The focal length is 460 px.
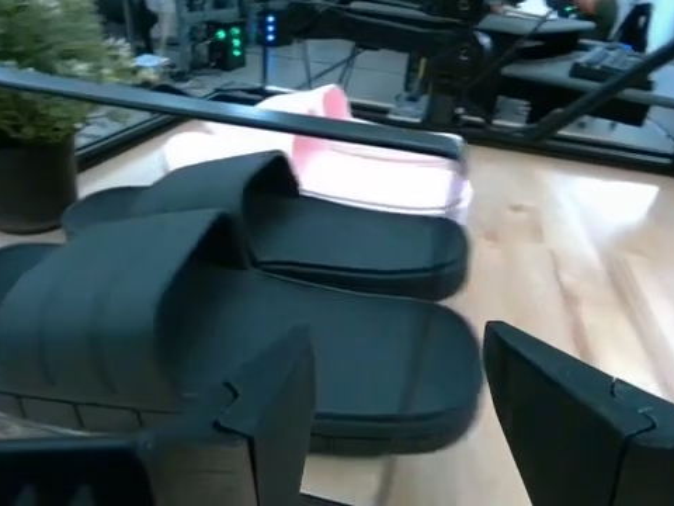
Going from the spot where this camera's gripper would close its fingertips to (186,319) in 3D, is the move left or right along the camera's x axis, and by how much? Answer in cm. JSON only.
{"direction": "left", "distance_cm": 7.7}

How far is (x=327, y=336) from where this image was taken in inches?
7.40

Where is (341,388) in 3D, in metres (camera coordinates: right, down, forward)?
(0.002, 0.050, 0.166)

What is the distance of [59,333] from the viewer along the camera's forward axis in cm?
16.0

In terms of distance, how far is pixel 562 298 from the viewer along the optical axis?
1.094ft

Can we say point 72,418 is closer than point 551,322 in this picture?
Yes

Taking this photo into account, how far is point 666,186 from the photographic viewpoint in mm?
544

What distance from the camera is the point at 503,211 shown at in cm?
45.7

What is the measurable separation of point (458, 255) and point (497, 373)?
152 millimetres

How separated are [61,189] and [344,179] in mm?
246

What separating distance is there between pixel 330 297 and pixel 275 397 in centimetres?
14.1

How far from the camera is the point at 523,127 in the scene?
66.7 centimetres

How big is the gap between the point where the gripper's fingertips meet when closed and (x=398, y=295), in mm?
119

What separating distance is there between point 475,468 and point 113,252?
186 mm

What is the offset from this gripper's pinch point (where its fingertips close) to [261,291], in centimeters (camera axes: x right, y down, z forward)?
(-4.9, -0.3, 10.0)

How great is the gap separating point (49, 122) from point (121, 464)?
37.6cm

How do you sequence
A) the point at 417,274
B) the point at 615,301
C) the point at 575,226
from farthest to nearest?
1. the point at 575,226
2. the point at 615,301
3. the point at 417,274

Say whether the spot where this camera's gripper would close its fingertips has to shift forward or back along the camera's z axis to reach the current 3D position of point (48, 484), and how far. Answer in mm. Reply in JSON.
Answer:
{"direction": "back", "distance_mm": 72}

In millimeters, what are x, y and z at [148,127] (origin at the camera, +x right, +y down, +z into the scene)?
(-240, -160, 591)

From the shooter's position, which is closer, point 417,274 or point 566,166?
point 417,274

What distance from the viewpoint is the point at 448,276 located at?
0.230m

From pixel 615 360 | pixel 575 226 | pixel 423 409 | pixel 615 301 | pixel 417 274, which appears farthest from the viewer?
pixel 575 226

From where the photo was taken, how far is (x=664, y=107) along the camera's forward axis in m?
0.579

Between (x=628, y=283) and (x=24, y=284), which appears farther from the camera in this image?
(x=628, y=283)

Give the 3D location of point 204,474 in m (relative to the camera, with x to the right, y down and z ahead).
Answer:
(-0.014, 0.023, 0.047)

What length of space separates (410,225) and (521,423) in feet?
0.638

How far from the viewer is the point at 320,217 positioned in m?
0.277
